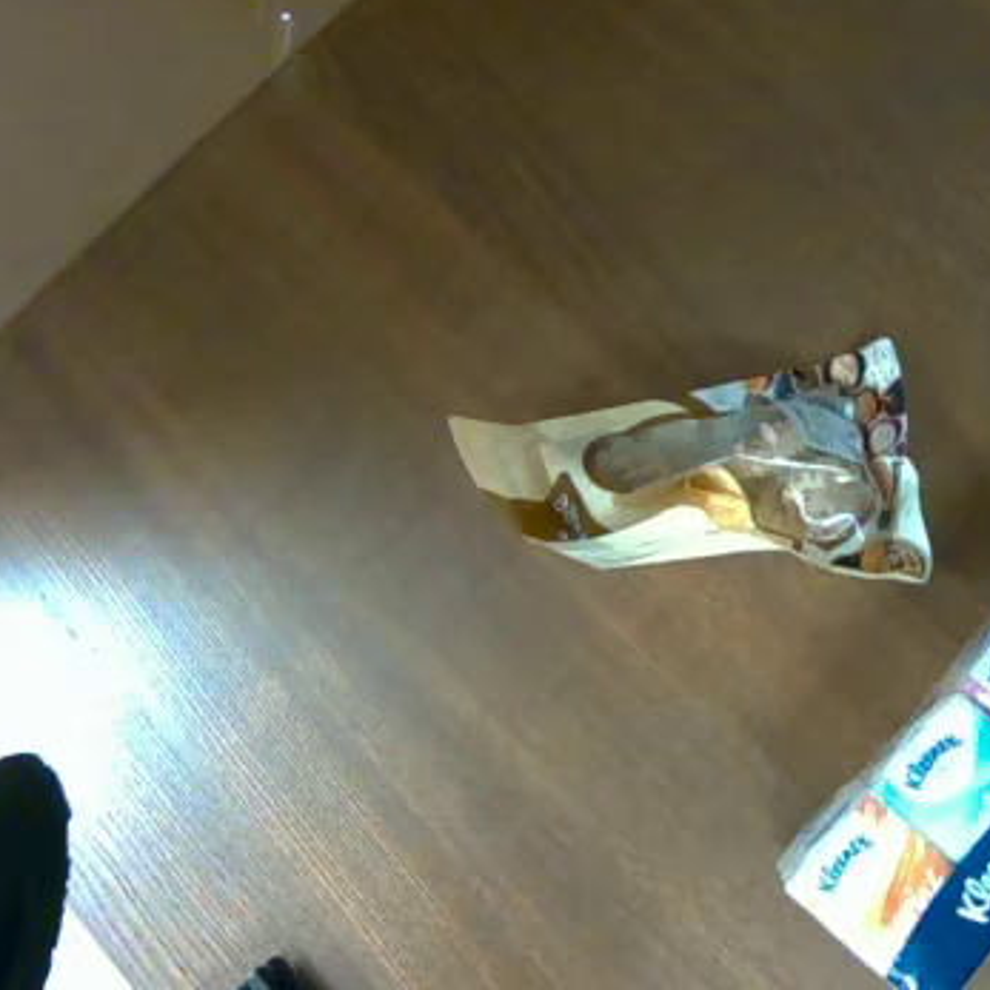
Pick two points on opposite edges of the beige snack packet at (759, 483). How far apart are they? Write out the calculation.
Actual size ≈ 17.7 cm
Endpoints: (516, 524), (907, 459)
Size in pixels = √((907 − 516)² + (524 − 459)²) = 396 px
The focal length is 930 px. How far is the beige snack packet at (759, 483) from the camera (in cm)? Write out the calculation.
Depth = focal length × actual size / size in pixels = 930 × 17.7 / 396 = 41.6 cm
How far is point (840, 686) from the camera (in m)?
0.434
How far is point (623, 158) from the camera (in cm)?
50.1
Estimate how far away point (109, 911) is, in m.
0.444
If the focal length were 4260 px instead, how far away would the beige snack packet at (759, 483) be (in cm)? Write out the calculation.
Depth = focal length × actual size / size in pixels = 4260 × 17.7 / 396 = 190.4 cm
